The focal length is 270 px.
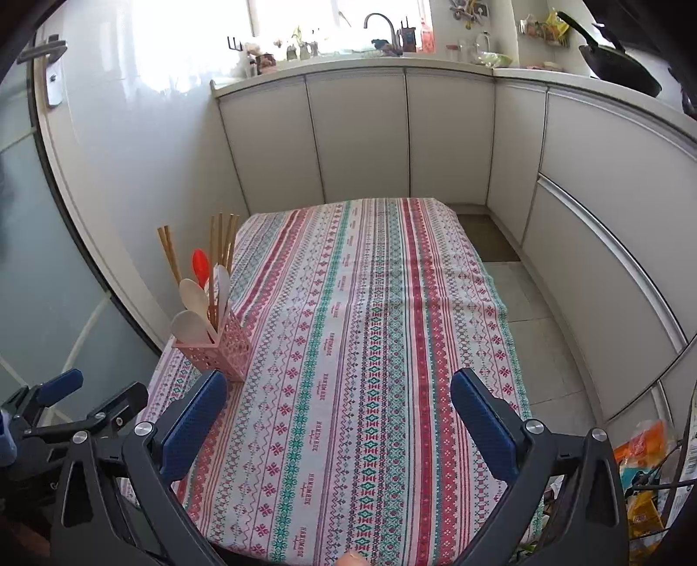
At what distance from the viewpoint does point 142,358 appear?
47.2cm

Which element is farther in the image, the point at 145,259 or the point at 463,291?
the point at 145,259

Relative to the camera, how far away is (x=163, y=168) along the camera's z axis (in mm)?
642

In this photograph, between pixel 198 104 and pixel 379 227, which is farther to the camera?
pixel 198 104

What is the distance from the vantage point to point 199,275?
32.9cm

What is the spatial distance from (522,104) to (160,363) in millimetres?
1308

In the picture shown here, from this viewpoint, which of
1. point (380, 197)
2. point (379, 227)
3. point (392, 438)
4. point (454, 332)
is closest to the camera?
point (392, 438)

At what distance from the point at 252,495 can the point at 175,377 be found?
9.58 inches

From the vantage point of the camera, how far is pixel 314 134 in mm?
1003

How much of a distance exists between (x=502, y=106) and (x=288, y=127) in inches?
36.65

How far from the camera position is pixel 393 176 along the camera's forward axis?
3.684 ft

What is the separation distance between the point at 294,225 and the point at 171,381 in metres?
0.490

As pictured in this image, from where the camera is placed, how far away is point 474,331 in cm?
38.5

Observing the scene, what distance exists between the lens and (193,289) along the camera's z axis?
1.037 ft

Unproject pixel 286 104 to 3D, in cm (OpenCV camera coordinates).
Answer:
(-22.8, -80.0, 90.6)

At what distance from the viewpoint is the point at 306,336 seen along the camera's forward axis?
42.4 centimetres

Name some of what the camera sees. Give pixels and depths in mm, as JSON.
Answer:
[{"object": "basket", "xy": [217, 350], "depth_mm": 307}]

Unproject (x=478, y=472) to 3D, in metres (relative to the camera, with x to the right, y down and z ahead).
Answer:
(0.167, 0.216, 0.239)
